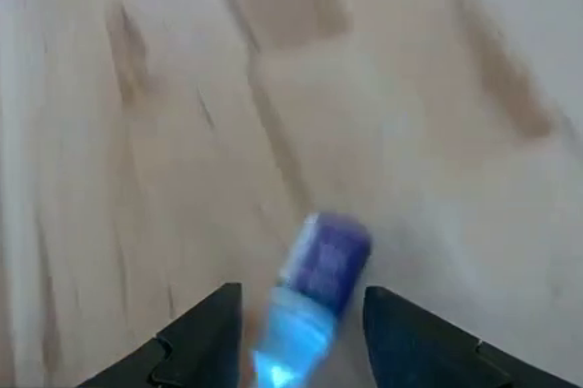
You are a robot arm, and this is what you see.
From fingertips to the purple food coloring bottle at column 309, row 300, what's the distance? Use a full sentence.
Right now, the purple food coloring bottle at column 309, row 300 is 0.4cm from the gripper tips.

